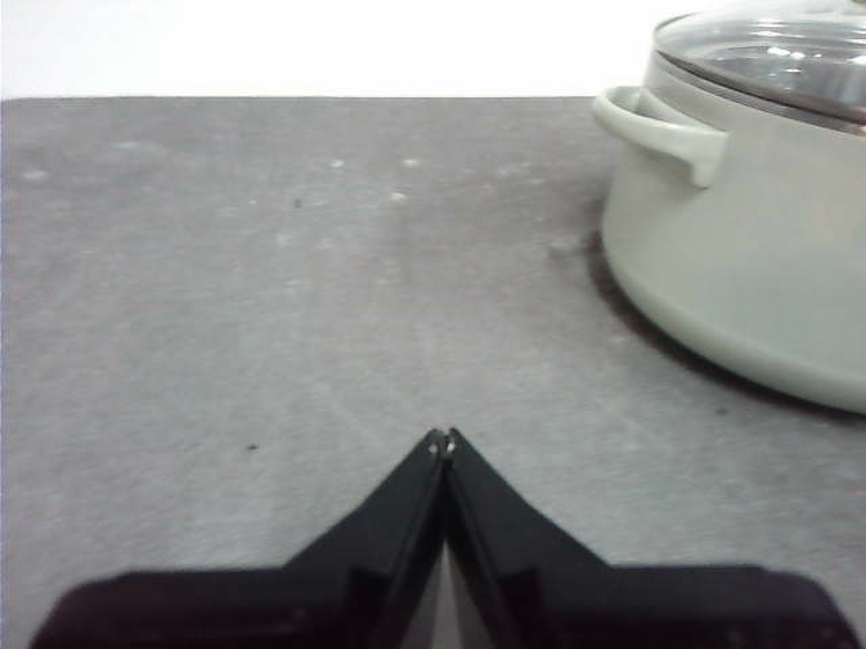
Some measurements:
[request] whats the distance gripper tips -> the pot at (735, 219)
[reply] around 194 mm
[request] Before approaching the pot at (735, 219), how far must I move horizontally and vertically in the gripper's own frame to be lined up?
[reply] 124 mm right; 22 mm up
